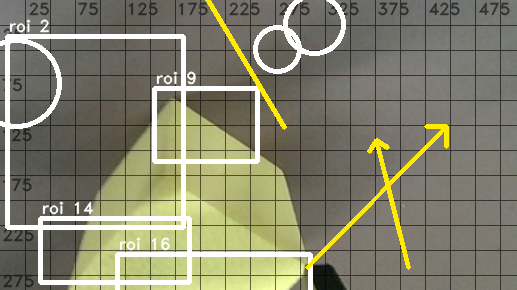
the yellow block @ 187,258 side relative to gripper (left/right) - Right
